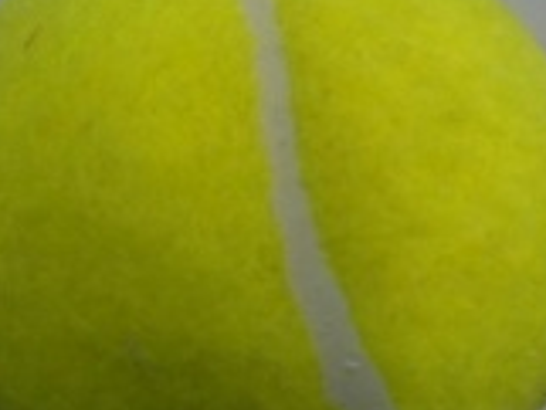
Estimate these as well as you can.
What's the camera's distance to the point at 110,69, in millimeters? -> 59
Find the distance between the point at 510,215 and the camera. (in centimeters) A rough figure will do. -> 6
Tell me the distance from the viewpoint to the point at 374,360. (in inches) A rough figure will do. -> 2
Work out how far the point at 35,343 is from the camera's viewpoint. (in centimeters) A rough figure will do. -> 6
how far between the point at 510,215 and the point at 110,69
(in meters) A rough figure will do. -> 0.04
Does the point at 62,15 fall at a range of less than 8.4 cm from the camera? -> Yes.
